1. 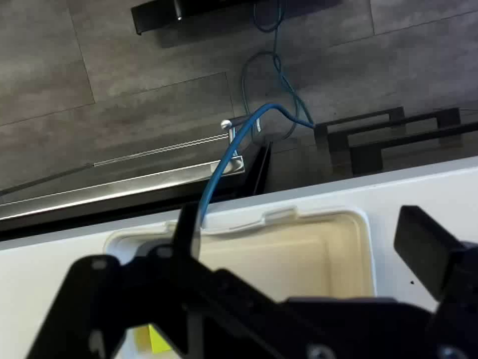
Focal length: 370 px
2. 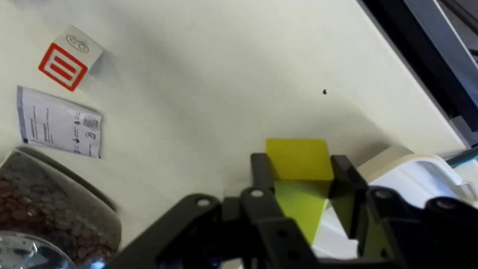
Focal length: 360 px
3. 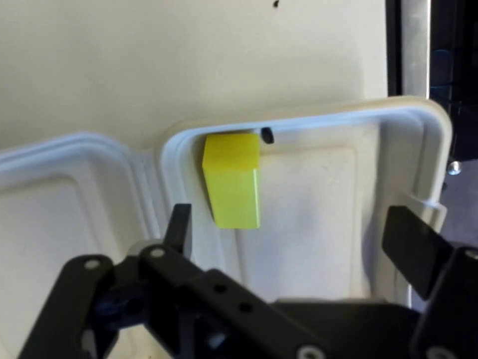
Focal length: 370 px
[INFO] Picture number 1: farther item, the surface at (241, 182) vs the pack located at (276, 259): The surface at (241, 182).
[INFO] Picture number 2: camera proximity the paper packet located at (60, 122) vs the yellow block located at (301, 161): The yellow block.
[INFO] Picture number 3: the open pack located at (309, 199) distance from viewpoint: 22.9cm.
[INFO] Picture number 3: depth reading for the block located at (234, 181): 19.7cm.
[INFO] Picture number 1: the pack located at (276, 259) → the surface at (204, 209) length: 8.1cm.
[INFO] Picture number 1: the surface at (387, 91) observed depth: 119.8cm.
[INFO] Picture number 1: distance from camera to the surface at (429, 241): 13.5cm.
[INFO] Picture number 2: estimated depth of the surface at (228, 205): 12.7cm.
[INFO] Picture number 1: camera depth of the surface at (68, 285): 9.7cm.
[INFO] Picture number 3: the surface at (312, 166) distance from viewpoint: 22.0cm.
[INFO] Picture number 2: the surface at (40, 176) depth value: 33.3cm.
